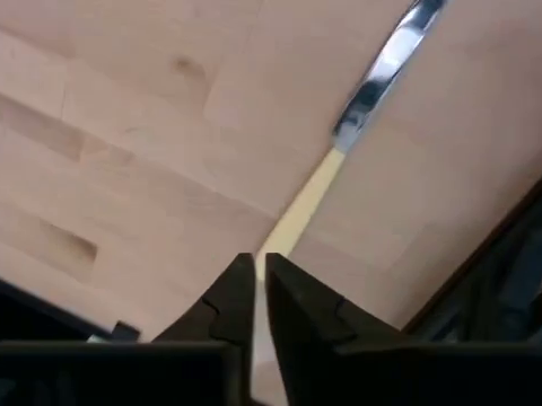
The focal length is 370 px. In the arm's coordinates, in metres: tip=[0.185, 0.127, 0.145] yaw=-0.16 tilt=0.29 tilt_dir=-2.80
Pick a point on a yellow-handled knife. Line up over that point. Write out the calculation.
Yellow-handled knife: pixel (311, 197)
Where the gripper would land: (296, 127)
Offset right in the image ≈ 0.015 m
Offset up in the image ≈ -0.048 m
Image right, in the arm's axes = (cos(yaw), sin(yaw)) = (cos(-0.16), sin(-0.16)) = (0.987, -0.159)
Image up, in the arm's axes = (-sin(yaw), cos(yaw)) = (0.159, 0.987)
Move = offset right × image right + offset up × image up = 0.015 × (0.987, -0.159) + (-0.048) × (0.159, 0.987) = (0.007, -0.050) m
New position = tip + move = (0.185, 0.127) + (0.007, -0.050) = (0.192, 0.077) m
Distance to move = √(0.007² + (-0.050)²) = 0.050 m
Lined up to begin with (within 0.02 m)? 0.050 ≥ 0.02, so no
